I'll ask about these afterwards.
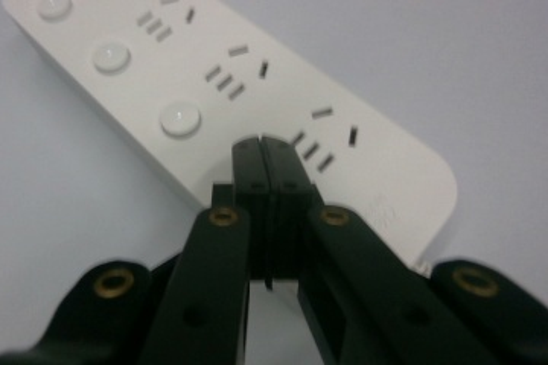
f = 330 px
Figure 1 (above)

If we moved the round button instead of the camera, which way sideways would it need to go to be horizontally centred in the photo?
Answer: right
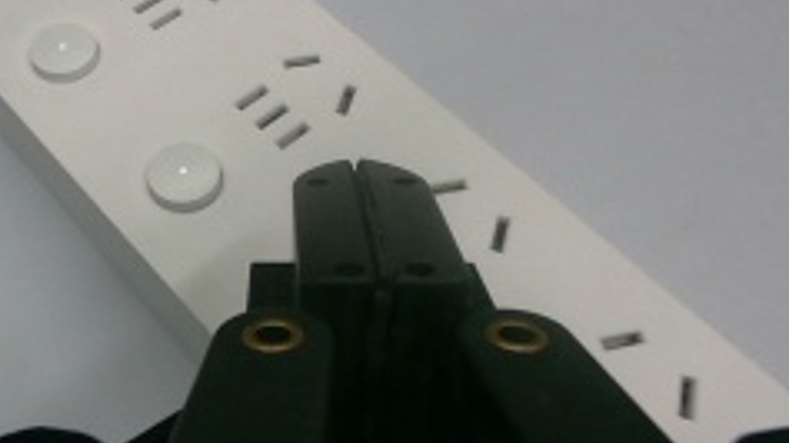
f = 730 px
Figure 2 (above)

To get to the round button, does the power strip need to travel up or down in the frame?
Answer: down
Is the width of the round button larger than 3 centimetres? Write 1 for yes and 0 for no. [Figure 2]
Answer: 0
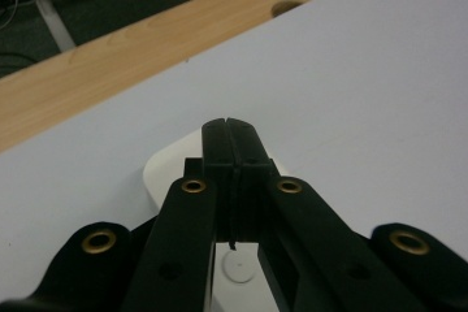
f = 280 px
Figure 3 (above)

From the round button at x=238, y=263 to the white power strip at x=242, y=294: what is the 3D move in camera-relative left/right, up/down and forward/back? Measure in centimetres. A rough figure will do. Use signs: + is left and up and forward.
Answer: (0, -1, -1)
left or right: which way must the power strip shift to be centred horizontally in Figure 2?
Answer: right
